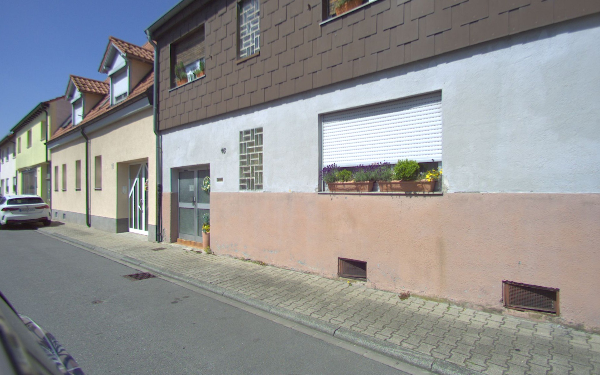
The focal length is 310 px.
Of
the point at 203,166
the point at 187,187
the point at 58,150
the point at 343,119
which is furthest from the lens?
the point at 58,150

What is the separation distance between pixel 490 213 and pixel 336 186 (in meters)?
2.13

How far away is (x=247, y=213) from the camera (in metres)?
6.44

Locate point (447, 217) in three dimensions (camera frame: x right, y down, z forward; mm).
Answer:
(1907, 386, 3915)

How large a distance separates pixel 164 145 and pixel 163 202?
5.18ft

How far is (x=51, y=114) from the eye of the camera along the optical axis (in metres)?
17.9

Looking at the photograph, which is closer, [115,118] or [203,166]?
[203,166]

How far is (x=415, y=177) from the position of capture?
415 centimetres

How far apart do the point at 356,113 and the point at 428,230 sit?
2061 millimetres

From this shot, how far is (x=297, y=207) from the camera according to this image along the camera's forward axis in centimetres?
556

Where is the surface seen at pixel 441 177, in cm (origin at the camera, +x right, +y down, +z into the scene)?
(189, -12, 404)

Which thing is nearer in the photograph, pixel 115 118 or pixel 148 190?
pixel 148 190

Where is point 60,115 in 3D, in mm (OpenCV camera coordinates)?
(-13738, -4006, 18209)

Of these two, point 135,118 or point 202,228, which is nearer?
point 202,228

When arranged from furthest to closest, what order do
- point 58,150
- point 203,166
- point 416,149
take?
point 58,150, point 203,166, point 416,149

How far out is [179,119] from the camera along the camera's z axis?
8.14 m

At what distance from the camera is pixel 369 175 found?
4.63 m

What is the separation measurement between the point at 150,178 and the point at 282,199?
5330 millimetres

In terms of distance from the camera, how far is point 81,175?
13902mm

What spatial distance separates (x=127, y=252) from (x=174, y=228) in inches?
115

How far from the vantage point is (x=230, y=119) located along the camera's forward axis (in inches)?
270

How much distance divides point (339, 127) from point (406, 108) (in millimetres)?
1085

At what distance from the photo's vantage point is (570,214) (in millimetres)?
3182
